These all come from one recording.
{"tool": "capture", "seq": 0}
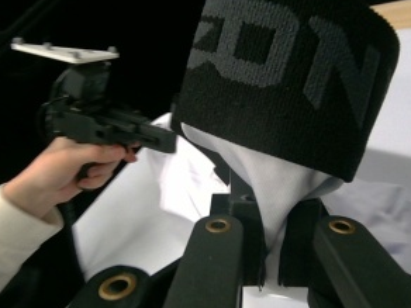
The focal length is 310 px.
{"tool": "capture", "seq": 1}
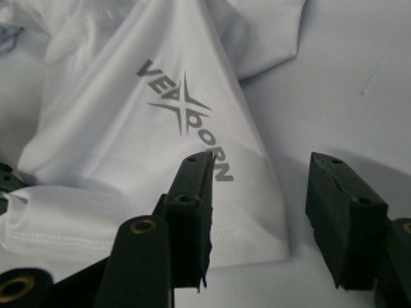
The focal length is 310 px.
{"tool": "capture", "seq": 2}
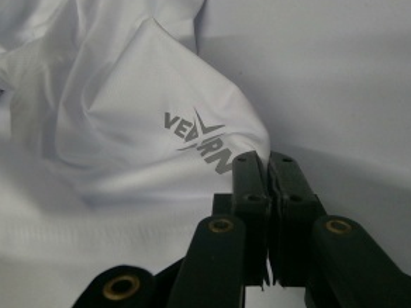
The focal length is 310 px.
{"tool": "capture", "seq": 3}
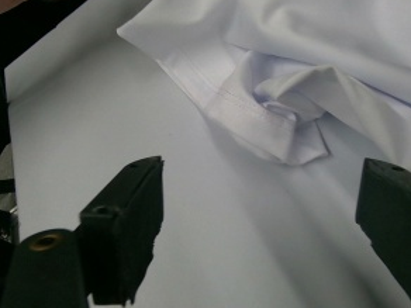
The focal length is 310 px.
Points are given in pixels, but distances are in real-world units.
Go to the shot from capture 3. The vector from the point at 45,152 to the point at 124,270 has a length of 20.6 centimetres.
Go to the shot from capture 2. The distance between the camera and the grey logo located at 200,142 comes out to 14.4 centimetres.
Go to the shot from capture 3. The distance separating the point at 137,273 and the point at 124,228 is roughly 1.5 centimetres.
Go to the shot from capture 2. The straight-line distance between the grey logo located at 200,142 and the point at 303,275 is 8.3 centimetres.
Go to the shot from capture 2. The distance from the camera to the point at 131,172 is 17.4 centimetres.
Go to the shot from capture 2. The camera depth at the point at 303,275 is 7.2 centimetres.
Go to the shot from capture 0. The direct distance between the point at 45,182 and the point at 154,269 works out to 16.1 centimetres.
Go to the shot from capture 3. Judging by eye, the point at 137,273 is 7.8 centimetres from the camera.
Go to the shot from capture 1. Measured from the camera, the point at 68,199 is 15.9 centimetres away.
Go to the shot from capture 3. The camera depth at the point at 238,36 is 15.5 centimetres.
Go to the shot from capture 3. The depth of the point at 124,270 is 7.0 centimetres.
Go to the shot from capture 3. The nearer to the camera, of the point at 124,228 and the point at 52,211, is the point at 124,228.
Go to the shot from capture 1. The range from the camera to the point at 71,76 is 19.4 centimetres.
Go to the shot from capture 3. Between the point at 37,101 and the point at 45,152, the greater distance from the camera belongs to the point at 37,101.
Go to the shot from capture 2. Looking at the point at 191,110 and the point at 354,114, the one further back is the point at 191,110.
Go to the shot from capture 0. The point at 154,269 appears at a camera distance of 38.2 centimetres.
